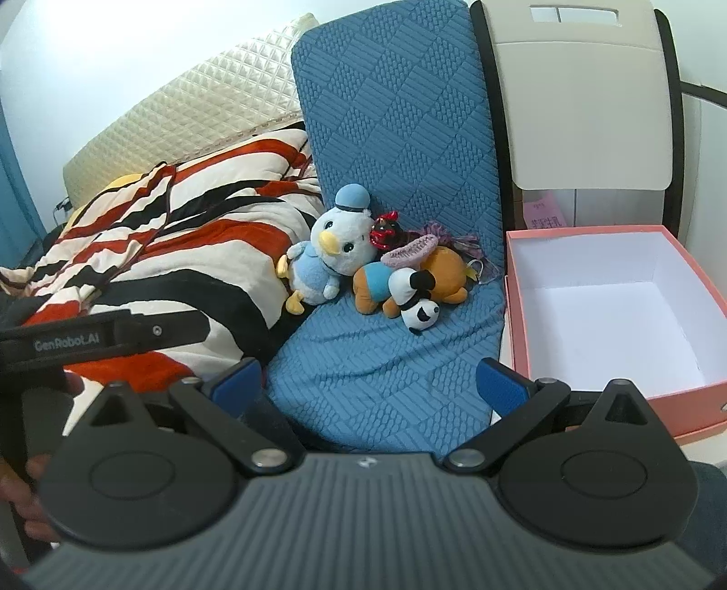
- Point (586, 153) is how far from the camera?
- 43 cm.
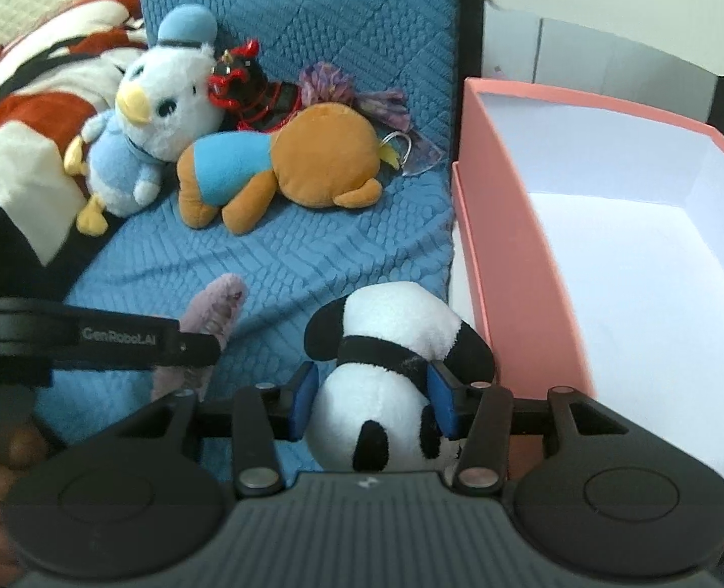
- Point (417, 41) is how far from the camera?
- 32 cm.
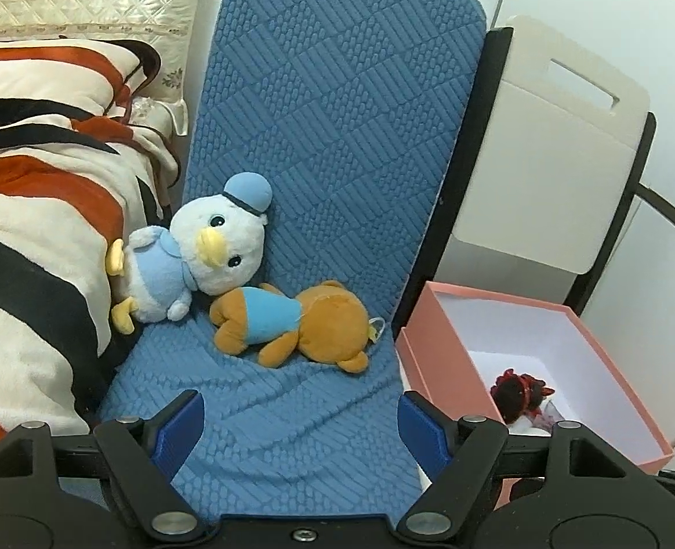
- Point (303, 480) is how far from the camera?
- 46 cm.
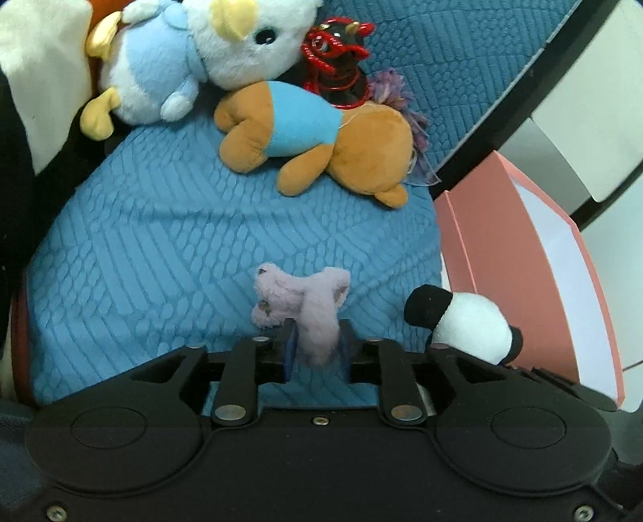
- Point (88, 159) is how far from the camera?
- 21 cm.
